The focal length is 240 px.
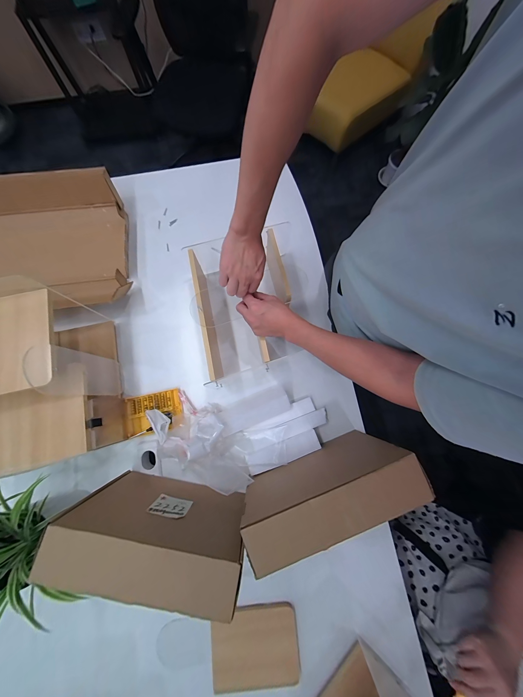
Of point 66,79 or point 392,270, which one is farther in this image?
point 66,79

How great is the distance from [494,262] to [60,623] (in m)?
1.03

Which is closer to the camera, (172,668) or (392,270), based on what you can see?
(392,270)

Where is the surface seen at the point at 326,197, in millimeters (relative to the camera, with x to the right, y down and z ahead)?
(436, -1015, 1604)

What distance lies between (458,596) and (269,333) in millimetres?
927

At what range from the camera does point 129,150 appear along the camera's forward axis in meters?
1.54

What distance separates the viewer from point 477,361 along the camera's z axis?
0.761 feet

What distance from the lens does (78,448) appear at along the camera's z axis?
495mm

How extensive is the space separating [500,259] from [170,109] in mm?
1917

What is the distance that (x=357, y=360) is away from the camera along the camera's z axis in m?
0.40

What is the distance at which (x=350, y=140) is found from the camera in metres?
1.50

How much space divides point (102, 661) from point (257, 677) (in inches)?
13.99

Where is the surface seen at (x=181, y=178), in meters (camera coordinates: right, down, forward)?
(-0.273, -0.578, 0.810)

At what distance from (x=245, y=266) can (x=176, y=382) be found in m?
0.41

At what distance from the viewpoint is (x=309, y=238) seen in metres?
0.76

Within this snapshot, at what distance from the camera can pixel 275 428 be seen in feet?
2.10

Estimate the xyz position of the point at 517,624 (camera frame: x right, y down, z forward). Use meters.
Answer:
(0.510, 0.551, 0.475)

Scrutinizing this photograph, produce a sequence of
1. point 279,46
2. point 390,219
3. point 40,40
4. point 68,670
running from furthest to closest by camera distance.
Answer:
point 40,40, point 68,670, point 390,219, point 279,46

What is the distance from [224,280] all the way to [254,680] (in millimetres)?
868

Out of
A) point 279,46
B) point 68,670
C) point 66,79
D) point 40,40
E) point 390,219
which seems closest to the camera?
point 279,46

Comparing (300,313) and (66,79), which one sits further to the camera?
(66,79)

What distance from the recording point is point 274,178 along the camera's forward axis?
0.36 m

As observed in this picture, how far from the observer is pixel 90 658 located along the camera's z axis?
1.782 feet
